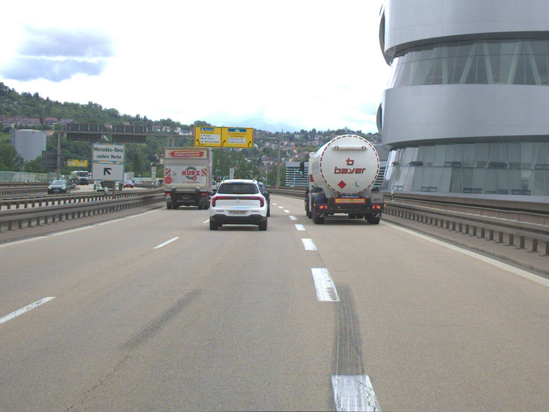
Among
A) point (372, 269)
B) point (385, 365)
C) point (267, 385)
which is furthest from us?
point (372, 269)

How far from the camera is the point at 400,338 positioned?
11909mm

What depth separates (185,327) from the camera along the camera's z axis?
1261cm

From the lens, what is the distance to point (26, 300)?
1519 cm

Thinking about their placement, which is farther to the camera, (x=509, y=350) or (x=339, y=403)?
(x=509, y=350)

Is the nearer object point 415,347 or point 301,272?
point 415,347

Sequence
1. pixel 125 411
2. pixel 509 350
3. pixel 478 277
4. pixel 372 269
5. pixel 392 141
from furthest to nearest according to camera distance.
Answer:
pixel 392 141, pixel 372 269, pixel 478 277, pixel 509 350, pixel 125 411

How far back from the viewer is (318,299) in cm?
1581

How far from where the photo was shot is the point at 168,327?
1256cm

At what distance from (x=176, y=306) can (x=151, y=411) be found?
22.3 feet

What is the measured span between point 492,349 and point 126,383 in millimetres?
3801

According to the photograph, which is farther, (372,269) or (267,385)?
(372,269)

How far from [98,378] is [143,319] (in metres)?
4.01

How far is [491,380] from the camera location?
30.7ft

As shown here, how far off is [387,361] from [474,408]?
84.9 inches

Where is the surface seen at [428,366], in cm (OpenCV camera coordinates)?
(132, 137, 1008)

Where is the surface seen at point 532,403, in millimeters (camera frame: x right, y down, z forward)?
(1846, 1402, 8391)

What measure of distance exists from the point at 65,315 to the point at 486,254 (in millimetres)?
13890

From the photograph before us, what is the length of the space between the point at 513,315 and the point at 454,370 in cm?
439

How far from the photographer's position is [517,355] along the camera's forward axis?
10802mm

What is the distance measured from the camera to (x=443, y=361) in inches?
409

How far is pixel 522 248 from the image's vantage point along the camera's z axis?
27.5 meters

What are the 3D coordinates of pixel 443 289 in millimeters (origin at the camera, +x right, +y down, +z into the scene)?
(2501, 1228, 17387)
